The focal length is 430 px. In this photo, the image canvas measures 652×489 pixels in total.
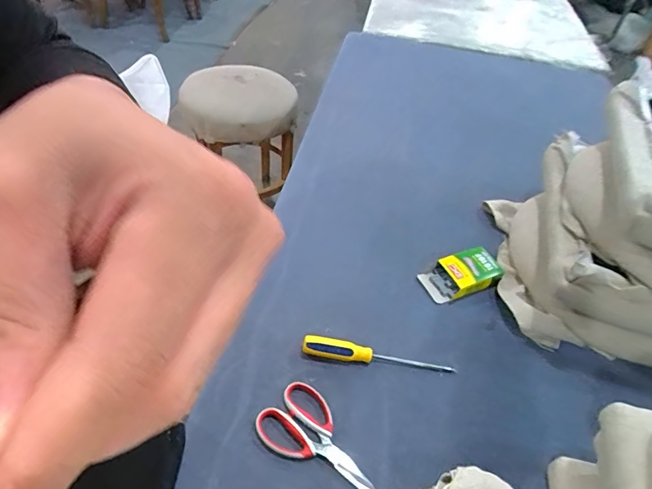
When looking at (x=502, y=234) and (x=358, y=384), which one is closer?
(x=358, y=384)

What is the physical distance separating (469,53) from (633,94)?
993mm

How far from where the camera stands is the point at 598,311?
2.281 feet

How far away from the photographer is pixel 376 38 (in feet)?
5.824

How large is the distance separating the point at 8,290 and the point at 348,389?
2.051 feet

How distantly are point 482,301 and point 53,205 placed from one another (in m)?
0.802

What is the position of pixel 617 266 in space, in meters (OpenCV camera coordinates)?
(0.471, 0.035, 0.695)

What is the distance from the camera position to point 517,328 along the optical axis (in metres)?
0.768

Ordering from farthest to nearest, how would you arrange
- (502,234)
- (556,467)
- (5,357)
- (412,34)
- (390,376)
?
(412,34)
(502,234)
(390,376)
(556,467)
(5,357)

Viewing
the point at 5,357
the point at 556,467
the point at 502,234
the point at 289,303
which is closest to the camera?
the point at 5,357

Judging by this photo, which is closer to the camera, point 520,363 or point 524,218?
point 520,363

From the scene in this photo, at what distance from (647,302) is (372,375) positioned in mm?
434

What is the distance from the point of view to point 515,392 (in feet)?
2.289

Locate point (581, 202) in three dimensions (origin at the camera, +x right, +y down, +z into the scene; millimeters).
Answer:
(446, -74, 752)

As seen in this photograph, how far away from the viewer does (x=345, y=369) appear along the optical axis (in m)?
0.691

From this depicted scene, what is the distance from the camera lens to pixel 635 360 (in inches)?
28.78

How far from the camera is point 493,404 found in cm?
67.7

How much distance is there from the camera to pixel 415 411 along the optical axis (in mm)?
655

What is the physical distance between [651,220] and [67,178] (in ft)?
2.268

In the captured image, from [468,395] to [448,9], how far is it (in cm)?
193.6

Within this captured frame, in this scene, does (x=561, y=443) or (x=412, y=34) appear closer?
(x=561, y=443)

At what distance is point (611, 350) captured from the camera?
0.736 metres

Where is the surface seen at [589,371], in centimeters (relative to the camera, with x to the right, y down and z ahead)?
(44.6, 21.4, 72.9)
